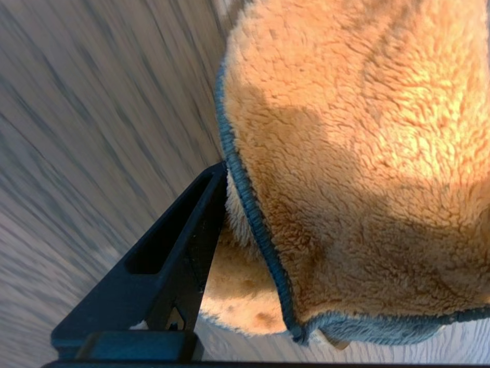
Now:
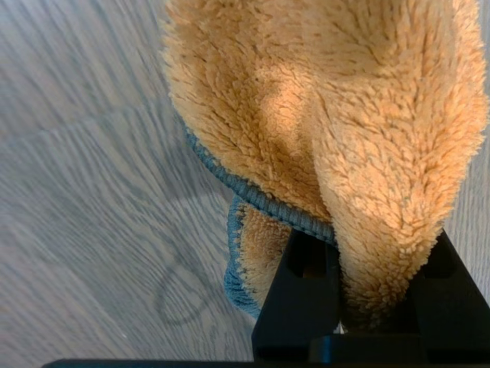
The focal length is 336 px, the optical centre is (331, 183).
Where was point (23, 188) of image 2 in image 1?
out of view
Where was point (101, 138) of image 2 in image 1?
out of view
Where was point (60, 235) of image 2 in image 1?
out of view
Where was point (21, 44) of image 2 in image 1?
out of view
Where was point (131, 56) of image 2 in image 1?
out of view
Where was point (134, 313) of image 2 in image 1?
out of view
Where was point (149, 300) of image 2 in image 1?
out of view
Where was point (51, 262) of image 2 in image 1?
out of view
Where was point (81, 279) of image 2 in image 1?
out of view
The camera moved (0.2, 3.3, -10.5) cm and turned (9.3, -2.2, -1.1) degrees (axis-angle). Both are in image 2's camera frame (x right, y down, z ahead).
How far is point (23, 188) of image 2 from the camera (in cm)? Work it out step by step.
Same point in image 1: out of view, so can't triangulate
Depth by eye ≈ 20.4 cm
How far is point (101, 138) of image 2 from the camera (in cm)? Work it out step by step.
Same point in image 1: out of view, so can't triangulate
Depth by eye ≈ 19.7 cm
